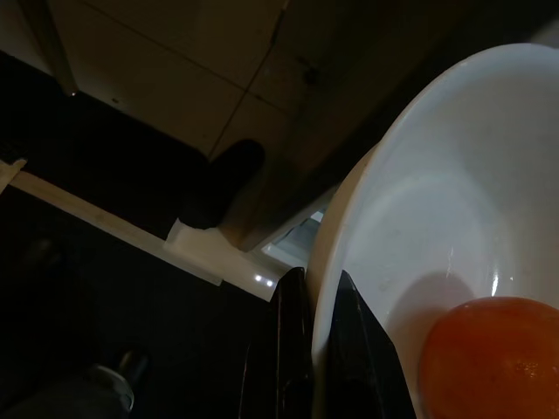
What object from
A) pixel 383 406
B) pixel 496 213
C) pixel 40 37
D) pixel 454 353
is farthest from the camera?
pixel 40 37

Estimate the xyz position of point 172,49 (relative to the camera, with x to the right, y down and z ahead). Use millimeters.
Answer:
(-216, -314, 692)

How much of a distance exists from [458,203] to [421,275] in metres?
0.033

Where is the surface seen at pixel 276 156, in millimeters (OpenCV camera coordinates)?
(-10, -102, 705)

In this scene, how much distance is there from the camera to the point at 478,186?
0.142 metres

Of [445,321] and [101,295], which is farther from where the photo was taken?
[101,295]

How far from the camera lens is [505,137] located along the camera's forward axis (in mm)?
127

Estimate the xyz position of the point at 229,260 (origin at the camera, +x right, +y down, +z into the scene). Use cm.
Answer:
(-9.3, 9.4, 62.8)

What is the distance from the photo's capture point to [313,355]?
7.1 cm

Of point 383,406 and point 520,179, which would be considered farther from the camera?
point 520,179

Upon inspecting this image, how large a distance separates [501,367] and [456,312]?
28 mm

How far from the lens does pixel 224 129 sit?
68.1cm

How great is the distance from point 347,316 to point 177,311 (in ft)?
1.880

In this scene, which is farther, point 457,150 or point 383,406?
point 457,150

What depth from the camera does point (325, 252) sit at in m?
0.079

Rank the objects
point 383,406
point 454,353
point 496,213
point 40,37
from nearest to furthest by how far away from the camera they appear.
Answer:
point 383,406 < point 454,353 < point 496,213 < point 40,37

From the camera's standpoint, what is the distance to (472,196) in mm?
143

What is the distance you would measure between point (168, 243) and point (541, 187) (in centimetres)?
56.0

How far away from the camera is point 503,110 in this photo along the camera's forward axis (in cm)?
11.4

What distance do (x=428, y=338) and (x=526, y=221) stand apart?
7.1 cm

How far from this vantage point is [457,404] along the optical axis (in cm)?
10.9

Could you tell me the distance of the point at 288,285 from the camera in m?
0.087

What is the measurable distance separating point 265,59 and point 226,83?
11.0cm
